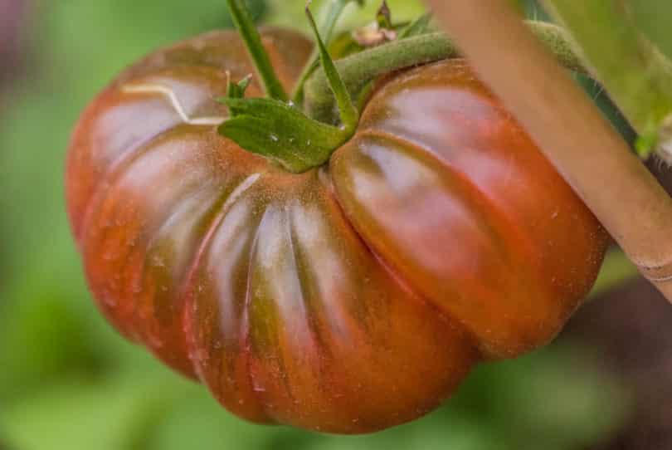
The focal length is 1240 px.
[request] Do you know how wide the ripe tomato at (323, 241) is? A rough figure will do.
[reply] 98 mm
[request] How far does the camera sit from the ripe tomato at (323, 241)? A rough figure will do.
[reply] 225 mm
